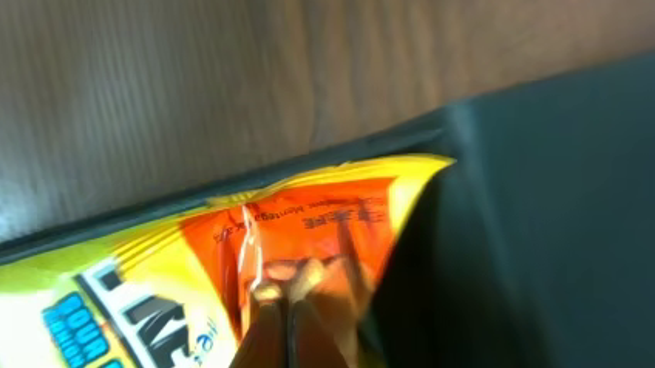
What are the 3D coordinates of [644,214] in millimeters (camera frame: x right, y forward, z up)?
(83, 141, -8)

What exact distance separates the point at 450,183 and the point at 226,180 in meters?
0.095

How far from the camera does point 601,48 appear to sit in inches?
7.90

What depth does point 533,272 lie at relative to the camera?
0.119m

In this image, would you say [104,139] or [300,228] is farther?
[104,139]

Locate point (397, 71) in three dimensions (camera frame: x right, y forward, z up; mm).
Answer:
(26, 193, 43)

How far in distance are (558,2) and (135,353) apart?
0.651 feet

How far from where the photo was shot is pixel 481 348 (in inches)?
5.02

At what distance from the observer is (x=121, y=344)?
15.3 cm

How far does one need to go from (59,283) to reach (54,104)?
0.071 m

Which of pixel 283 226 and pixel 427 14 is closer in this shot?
pixel 283 226

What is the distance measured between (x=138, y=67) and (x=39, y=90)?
0.128 ft

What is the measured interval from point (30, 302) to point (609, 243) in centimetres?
16.6

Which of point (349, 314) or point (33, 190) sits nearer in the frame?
point (349, 314)

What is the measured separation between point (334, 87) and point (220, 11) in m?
0.053

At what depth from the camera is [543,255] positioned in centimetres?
12.1

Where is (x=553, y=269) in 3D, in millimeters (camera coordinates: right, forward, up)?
(52, 122, -20)

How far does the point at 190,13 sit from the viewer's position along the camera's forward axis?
18.5cm

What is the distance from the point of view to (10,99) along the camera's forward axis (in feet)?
0.587

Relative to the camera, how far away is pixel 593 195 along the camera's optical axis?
0.430ft

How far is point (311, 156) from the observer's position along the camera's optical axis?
0.188 meters
